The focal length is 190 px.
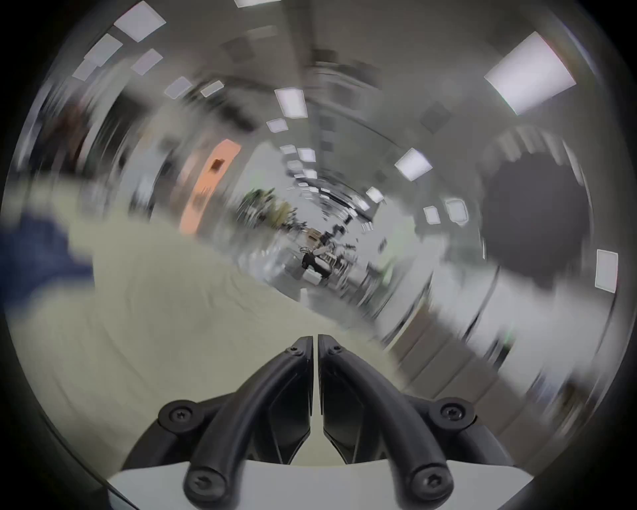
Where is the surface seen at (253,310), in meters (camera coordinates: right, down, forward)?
(-0.235, 0.197, 0.636)

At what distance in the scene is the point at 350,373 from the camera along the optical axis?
2.58 inches

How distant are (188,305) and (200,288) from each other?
0.111 metres

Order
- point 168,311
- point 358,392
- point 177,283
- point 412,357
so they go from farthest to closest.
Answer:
1. point 412,357
2. point 177,283
3. point 168,311
4. point 358,392

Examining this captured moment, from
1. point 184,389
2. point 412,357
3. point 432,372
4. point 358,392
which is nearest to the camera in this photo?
point 358,392

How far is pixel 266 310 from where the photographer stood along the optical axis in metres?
0.696

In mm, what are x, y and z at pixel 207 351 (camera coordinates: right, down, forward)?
(-253, 219, 346)

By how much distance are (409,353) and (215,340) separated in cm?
84.5

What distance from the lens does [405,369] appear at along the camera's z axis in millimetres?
724

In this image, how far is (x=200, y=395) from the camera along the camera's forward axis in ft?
0.786

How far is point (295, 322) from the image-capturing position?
761mm

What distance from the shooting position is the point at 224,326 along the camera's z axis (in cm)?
45.8

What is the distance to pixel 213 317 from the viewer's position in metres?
0.456

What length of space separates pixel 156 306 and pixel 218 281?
30.3 centimetres

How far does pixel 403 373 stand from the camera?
71.4cm

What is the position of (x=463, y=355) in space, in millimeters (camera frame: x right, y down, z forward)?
(563, 391, 525)

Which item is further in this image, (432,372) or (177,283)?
(432,372)

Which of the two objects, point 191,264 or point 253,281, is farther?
point 253,281

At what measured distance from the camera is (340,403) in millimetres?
69

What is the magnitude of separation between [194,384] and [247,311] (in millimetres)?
354

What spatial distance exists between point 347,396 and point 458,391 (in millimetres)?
736

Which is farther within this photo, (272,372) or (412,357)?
(412,357)

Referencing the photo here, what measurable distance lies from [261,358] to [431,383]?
65.5cm
